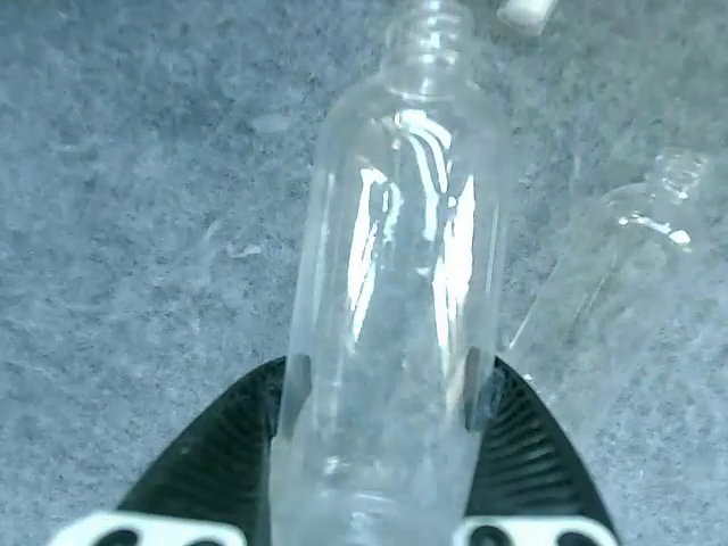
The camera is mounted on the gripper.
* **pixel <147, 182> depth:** 7.8 inches
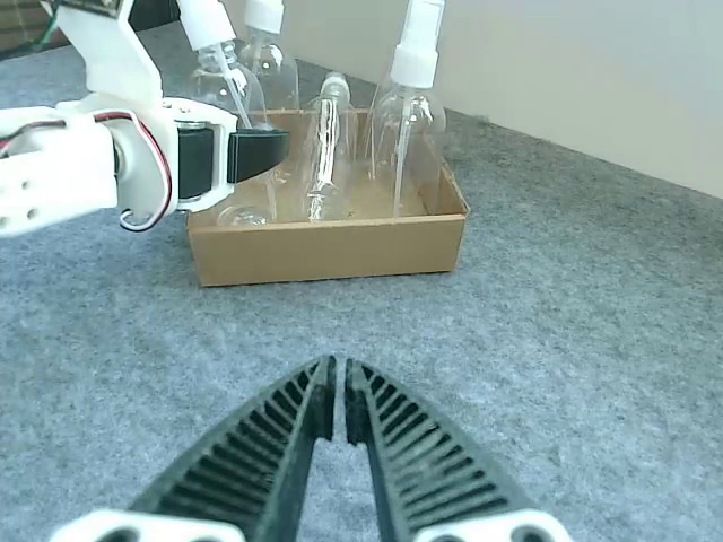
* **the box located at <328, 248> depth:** 11.1 inches
